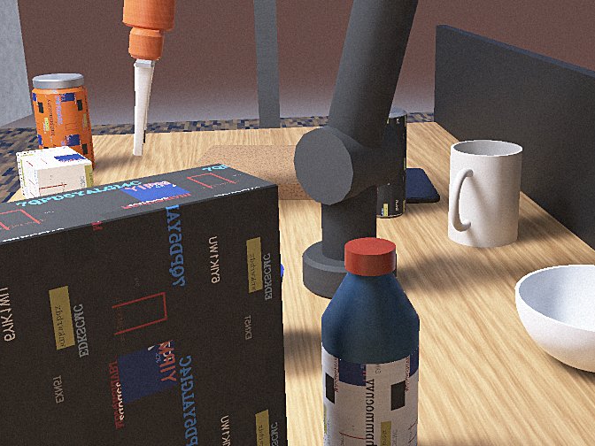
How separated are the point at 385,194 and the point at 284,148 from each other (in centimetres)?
33.9

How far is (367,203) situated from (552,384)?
247 mm

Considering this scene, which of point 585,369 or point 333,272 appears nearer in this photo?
point 585,369

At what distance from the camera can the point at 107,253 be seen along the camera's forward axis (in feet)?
1.20

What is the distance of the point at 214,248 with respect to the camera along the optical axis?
1.307 feet

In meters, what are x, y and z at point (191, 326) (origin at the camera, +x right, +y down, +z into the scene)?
(-0.052, 0.051, 0.402)

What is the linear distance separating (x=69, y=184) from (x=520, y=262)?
0.59 m

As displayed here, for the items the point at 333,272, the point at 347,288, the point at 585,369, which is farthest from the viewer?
the point at 333,272

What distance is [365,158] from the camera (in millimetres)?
738

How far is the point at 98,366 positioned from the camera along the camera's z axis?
37.7 centimetres

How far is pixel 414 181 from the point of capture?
45.01 inches

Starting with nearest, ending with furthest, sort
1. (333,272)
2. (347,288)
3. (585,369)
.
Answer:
(347,288), (585,369), (333,272)

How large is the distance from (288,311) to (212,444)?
33.2 centimetres

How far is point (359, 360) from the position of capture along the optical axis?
465 mm

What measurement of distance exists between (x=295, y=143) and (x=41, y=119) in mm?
436

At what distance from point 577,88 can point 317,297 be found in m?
0.40

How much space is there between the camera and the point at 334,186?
74.4cm

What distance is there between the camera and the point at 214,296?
40.5cm

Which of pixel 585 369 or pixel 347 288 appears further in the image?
pixel 585 369

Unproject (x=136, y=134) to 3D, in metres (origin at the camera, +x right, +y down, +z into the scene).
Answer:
(-0.187, -0.104, 0.946)

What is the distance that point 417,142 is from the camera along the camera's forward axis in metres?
1.42

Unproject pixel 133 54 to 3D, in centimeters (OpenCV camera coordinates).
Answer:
(-18.5, -19.0, 91.5)
